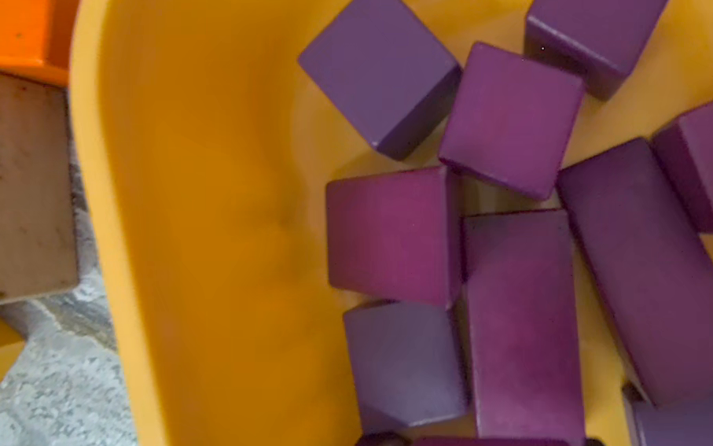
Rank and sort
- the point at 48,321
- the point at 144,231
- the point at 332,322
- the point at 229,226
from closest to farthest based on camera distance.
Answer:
1. the point at 144,231
2. the point at 229,226
3. the point at 332,322
4. the point at 48,321

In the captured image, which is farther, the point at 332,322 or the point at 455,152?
the point at 332,322

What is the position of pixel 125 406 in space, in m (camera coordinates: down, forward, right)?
(0.051, 0.189, -0.067)

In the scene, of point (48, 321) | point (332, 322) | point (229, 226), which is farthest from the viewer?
point (48, 321)

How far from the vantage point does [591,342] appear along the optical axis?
14.3 cm

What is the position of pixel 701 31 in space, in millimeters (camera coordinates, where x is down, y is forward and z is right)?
(-51, 131, 99)

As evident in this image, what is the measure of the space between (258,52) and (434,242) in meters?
0.07

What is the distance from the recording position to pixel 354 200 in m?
0.15

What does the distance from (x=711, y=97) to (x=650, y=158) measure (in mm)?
26

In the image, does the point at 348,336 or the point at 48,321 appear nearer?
the point at 348,336

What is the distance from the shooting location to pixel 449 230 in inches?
4.67

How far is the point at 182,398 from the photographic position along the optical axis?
0.367 feet

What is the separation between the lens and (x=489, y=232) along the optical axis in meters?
0.14

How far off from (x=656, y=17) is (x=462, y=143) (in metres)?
0.05

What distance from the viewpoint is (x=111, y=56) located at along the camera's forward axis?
11.3 cm

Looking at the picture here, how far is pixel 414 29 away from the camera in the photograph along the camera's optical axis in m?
0.13

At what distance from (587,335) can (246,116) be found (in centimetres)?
10.9

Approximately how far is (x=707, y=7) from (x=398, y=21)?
89 mm

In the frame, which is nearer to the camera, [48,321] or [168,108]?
[168,108]

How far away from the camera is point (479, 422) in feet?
0.45

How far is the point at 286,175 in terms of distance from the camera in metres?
0.16

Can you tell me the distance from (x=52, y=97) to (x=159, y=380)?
0.12 metres

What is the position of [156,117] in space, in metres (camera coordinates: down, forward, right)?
(-0.021, 0.122, -0.040)
